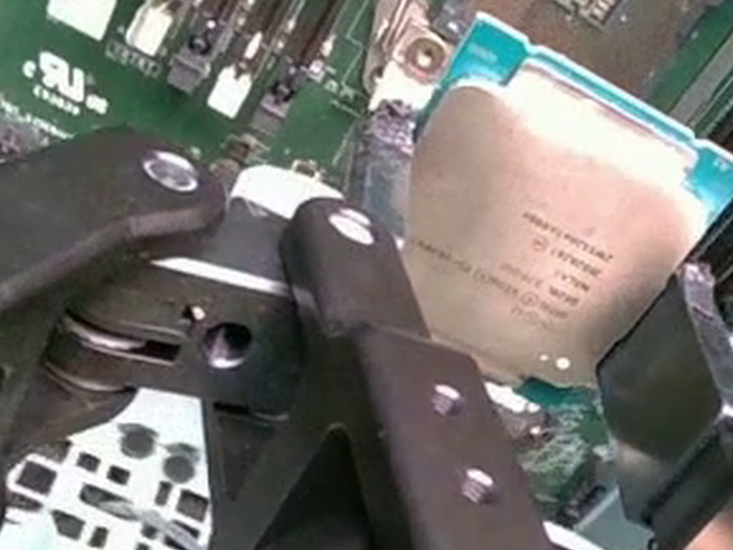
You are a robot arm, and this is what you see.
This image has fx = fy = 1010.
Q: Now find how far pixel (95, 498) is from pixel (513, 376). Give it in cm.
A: 19.4 centimetres.
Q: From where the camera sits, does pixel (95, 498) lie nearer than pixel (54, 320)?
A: No.
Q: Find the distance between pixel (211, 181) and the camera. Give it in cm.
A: 11.1 centimetres.
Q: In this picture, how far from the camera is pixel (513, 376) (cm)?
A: 15.9 centimetres.
